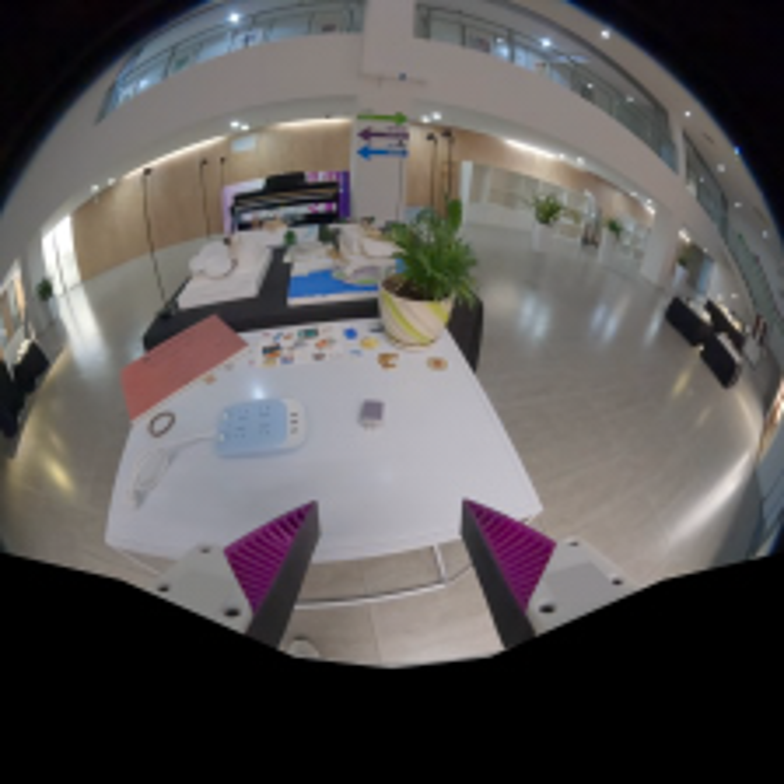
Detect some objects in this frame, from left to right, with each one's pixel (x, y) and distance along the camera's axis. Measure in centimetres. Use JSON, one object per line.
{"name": "red folder", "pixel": [183, 358], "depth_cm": 67.2}
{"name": "light blue power strip", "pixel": [260, 425], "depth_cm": 51.2}
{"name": "black bench", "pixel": [271, 306], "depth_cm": 92.9}
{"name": "directional sign", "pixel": [369, 134], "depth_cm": 249.1}
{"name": "small grey square box", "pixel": [372, 411], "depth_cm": 57.6}
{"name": "yellow white plant pot", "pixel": [407, 323], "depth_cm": 67.3}
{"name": "green potted plant", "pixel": [418, 302], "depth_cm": 62.8}
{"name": "green potted plant", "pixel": [547, 208], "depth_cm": 392.2}
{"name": "green potted plant", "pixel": [610, 232], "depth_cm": 447.3}

